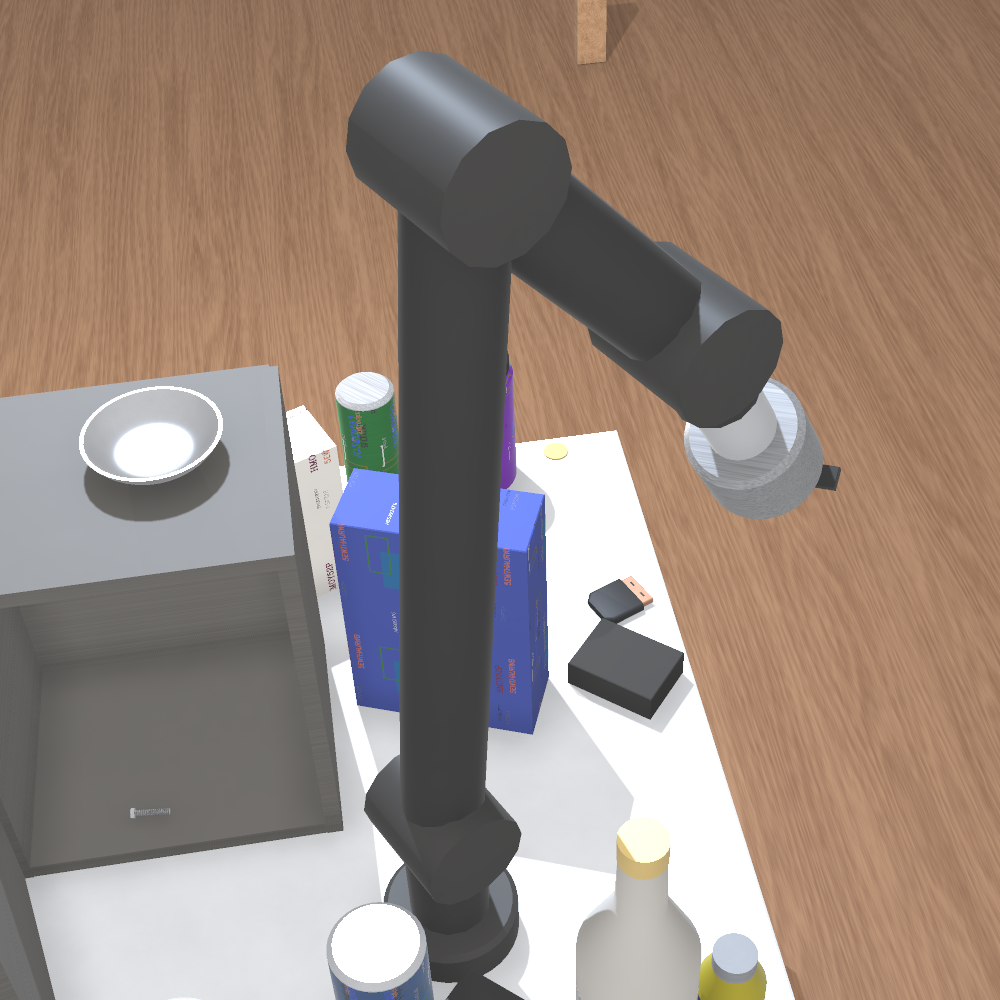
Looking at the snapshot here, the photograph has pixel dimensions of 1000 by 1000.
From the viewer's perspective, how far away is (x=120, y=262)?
9.947 ft

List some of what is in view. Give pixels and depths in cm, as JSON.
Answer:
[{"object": "plug", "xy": [619, 600], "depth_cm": 141.7}, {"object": "bowl", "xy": [151, 435], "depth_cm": 113.3}]

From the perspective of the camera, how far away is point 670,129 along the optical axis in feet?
10.831

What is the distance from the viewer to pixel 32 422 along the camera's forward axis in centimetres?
115.4

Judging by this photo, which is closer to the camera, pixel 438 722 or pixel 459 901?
pixel 438 722

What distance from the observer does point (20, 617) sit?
4.326 ft

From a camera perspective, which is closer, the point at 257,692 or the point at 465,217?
the point at 465,217

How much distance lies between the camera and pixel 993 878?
2010 mm

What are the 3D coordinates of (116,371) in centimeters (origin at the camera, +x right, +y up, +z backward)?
(-66.7, 22.3, -279.7)

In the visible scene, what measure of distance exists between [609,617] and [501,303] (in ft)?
2.084

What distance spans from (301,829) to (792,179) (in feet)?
7.273

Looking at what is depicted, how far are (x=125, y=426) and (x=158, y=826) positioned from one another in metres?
0.331

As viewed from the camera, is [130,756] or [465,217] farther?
[130,756]

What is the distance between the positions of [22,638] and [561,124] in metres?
2.263

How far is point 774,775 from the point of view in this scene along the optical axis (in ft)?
7.003

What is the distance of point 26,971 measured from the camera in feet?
3.371

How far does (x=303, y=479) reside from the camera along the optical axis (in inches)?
53.04

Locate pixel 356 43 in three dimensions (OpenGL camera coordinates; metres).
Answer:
(-0.322, 1.024, -3.609)
